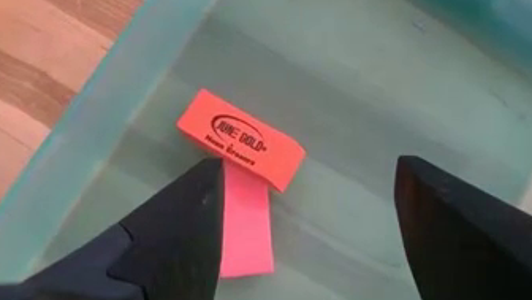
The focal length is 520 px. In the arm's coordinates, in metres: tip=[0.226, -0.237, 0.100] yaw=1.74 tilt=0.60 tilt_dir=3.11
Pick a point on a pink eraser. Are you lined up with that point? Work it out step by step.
Pink eraser: pixel (246, 189)
Going straight down, the gripper lands at: (259, 191)
Error right in the image ~ -0.005 m
Error up in the image ~ 0.001 m
Image right, in the arm's axes = (cos(yaw), sin(yaw)) = (cos(1.74), sin(1.74)) = (-0.168, 0.986)
Image up, in the arm's axes = (-sin(yaw), cos(yaw)) = (-0.986, -0.168)
Move = error right * image right + error up * image up = -0.005 * (-0.168, 0.986) + 0.001 * (-0.986, -0.168) = (0.000, -0.005) m
New position = tip + move = (0.226, -0.237) + (0.000, -0.005) = (0.226, -0.242) m
Distance to move = sqrt(0.000**2 + (-0.005)**2) = 0.005 m
Lined up (within 0.02 m)? 0.005 < 0.02, so yes
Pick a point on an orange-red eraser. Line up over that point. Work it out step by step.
Orange-red eraser: pixel (220, 127)
Going straight down, the gripper lands at: (259, 191)
Error right in the image ~ -0.016 m
Error up in the image ~ 0.025 m
Image right, in the arm's axes = (cos(yaw), sin(yaw)) = (cos(1.74), sin(1.74)) = (-0.168, 0.986)
Image up, in the arm's axes = (-sin(yaw), cos(yaw)) = (-0.986, -0.168)
Move = error right * image right + error up * image up = -0.016 * (-0.168, 0.986) + 0.025 * (-0.986, -0.168) = (-0.022, -0.020) m
New position = tip + move = (0.226, -0.237) + (-0.022, -0.020) = (0.204, -0.257) m
Distance to move = sqrt((-0.022)**2 + (-0.020)**2) = 0.030 m
Lined up to begin with (within 0.02 m)? 0.030 >= 0.02, so no
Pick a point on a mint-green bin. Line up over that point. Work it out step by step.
Mint-green bin: pixel (355, 7)
Going straight down, the gripper lands at: (259, 191)
Error right in the image ~ 0.045 m
Error up in the image ~ 0.084 m
Image right, in the arm's axes = (cos(yaw), sin(yaw)) = (cos(1.74), sin(1.74)) = (-0.168, 0.986)
Image up, in the arm's axes = (-sin(yaw), cos(yaw)) = (-0.986, -0.168)
Move = error right * image right + error up * image up = 0.045 * (-0.168, 0.986) + 0.084 * (-0.986, -0.168) = (-0.090, 0.030) m
New position = tip + move = (0.226, -0.237) + (-0.090, 0.030) = (0.136, -0.207) m
Distance to move = sqrt((-0.090)**2 + 0.030**2) = 0.095 m
Lined up to begin with (within 0.02 m)? 0.095 >= 0.02, so no
